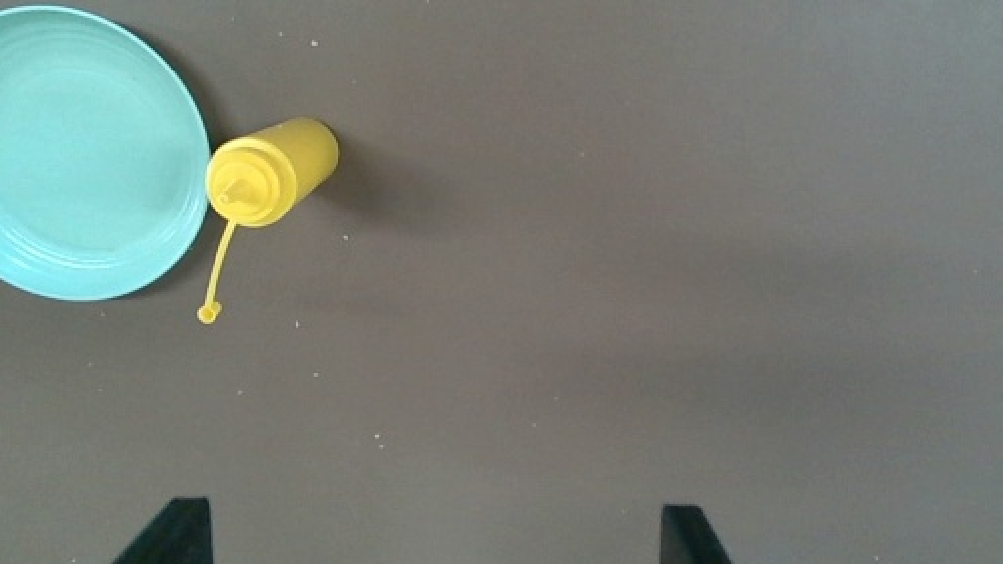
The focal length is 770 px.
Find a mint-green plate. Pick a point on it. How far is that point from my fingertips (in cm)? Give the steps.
Where the fingertips would meet: pixel (443, 521), depth ≈ 16.4 cm
Mint-green plate: pixel (58, 138), depth ≈ 52.5 cm
Forward = object depth - fingertip depth = 52.5 - 16.4 = 36.1 cm
Right of the fingertips ≈ -28.9 cm
Down from the fingertips ≈ -13.1 cm
Total distance = √(forward² + right² + down²) = √(36.1² + (-28.9)² + (-13.1)²) = 48.1 cm
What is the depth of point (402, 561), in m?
0.619
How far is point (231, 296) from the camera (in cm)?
56.1
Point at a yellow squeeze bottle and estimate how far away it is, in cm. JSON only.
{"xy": [265, 169], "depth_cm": 38.6}
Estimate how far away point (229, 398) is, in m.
0.581
